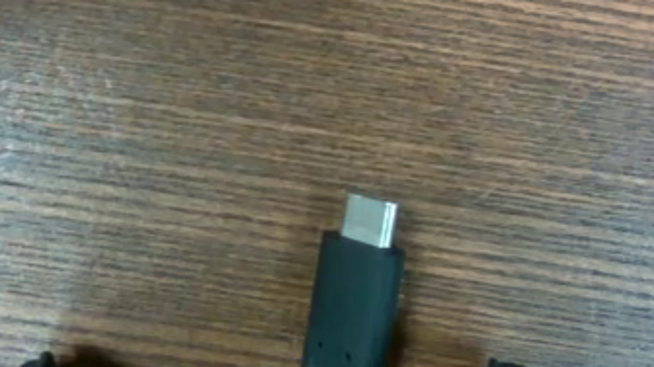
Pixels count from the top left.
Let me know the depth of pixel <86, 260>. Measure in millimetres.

94

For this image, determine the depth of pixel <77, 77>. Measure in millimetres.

92

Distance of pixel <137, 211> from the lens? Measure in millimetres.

94

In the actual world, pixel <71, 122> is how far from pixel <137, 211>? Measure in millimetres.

17

